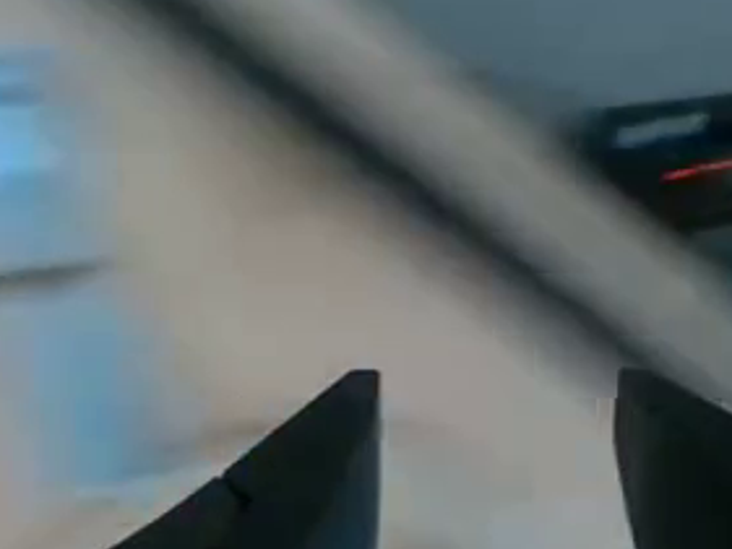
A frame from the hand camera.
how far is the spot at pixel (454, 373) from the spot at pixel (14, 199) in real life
12.1cm
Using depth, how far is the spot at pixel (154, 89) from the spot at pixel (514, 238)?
10.2cm
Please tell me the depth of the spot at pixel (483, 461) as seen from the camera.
23.7cm
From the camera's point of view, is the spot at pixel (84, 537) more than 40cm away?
No
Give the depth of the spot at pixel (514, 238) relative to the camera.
23.1cm
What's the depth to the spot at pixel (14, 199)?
20.8cm
